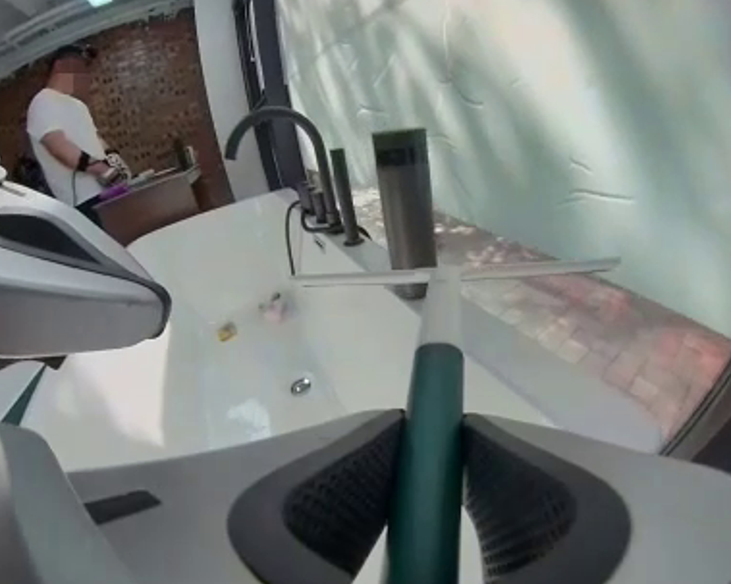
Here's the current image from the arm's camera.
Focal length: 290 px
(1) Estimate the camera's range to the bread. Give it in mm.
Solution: I can't find the bread in this picture.
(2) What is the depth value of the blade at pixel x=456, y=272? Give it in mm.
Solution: Somewhere near 161 millimeters.
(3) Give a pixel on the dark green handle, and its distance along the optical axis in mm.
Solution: x=423, y=434, 97 millimeters
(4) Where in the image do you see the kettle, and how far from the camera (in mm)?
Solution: I can't tell, because I don't see any kettle.
